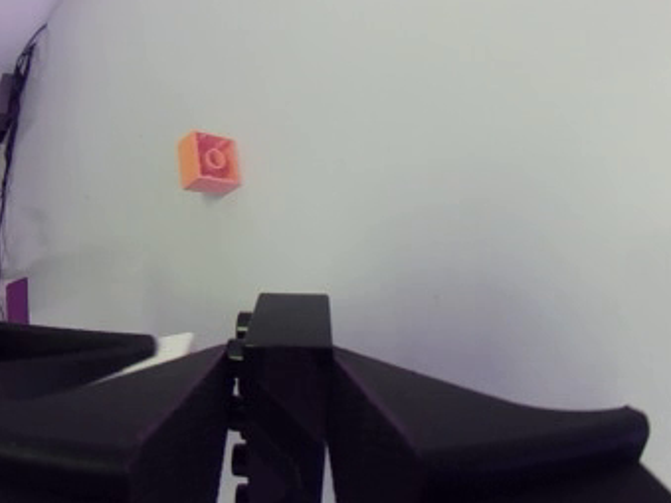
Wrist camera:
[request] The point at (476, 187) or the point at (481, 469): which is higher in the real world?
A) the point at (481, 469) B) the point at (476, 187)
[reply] A
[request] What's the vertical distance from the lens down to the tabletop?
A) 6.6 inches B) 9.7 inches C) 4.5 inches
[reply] A
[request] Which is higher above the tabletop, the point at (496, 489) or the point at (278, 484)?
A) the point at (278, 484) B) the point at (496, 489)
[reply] B
